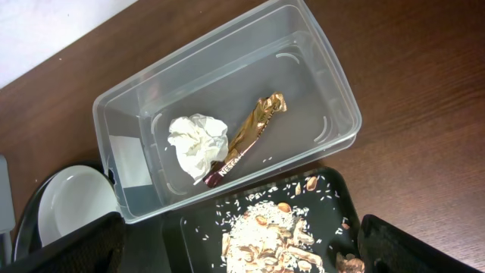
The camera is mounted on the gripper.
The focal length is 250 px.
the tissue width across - 0.085 metres
